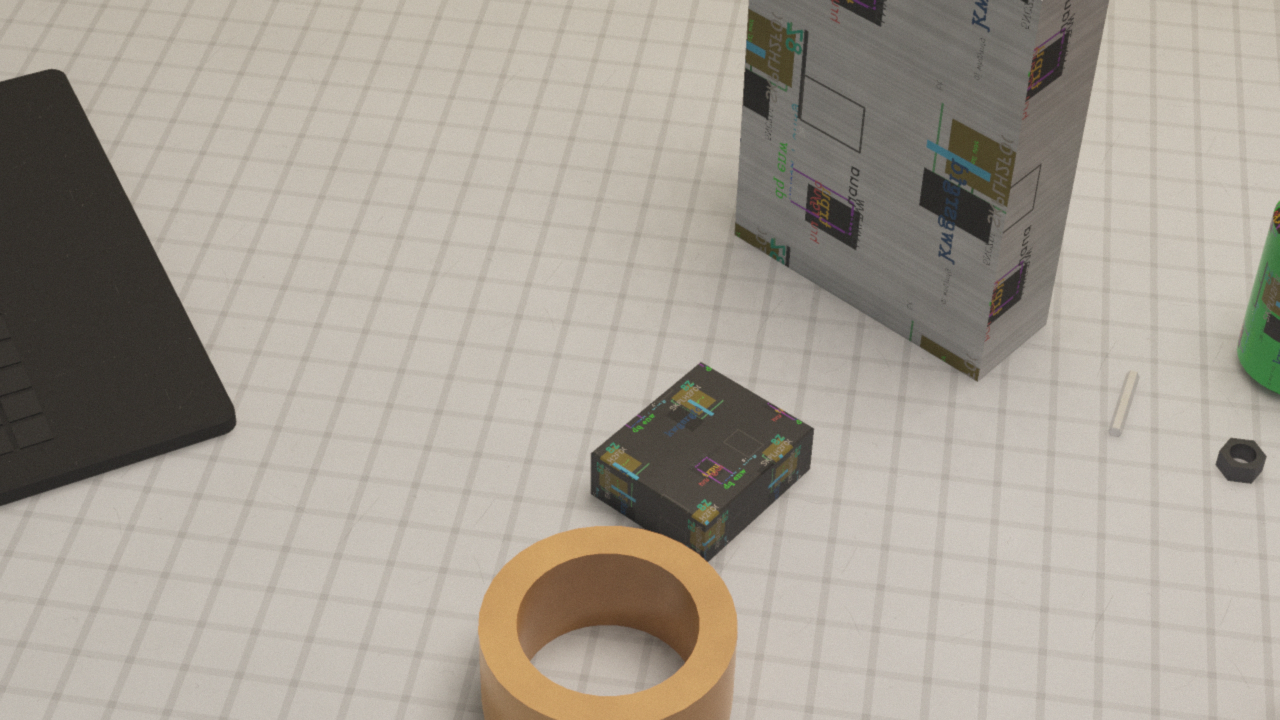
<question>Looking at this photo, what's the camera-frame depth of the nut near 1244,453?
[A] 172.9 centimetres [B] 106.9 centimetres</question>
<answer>[B]</answer>
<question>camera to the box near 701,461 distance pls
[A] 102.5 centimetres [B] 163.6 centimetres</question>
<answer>[A]</answer>
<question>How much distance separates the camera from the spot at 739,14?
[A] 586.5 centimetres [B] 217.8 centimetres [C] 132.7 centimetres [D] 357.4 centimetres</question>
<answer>[C]</answer>
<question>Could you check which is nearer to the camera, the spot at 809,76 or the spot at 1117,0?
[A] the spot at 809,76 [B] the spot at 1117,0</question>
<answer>[A]</answer>
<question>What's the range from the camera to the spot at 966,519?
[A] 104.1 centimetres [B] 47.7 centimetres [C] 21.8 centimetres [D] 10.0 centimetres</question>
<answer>[A]</answer>
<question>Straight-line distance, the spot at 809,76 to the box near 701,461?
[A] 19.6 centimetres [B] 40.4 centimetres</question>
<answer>[A]</answer>
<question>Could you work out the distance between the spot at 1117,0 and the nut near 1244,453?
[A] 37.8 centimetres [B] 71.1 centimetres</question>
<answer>[A]</answer>
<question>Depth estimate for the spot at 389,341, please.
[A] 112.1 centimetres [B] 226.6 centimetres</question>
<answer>[A]</answer>
